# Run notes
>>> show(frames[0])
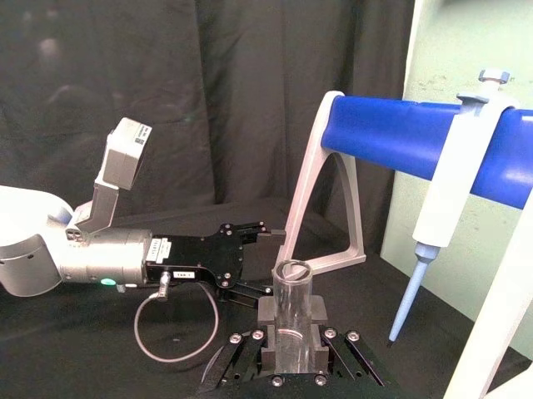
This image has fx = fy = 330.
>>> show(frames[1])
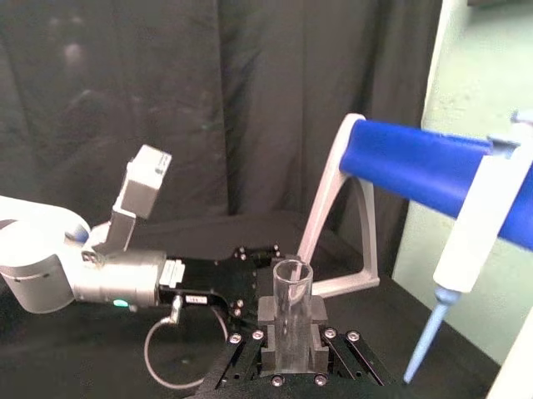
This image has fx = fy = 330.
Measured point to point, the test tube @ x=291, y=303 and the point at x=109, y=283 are 24.4 centimeters apart.
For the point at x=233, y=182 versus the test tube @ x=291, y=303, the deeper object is the point at x=233, y=182.
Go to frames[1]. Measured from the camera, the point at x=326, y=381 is 9.5 centimeters away.
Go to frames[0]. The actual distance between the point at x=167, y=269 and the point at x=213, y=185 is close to 48.5 centimeters.
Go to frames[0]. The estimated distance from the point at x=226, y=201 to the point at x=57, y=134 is 39.5 centimeters.
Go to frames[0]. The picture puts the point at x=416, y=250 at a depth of 27.5 centimeters.
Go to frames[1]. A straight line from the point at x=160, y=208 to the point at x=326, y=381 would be 72.1 centimeters long.
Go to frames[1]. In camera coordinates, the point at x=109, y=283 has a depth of 31.3 centimeters.
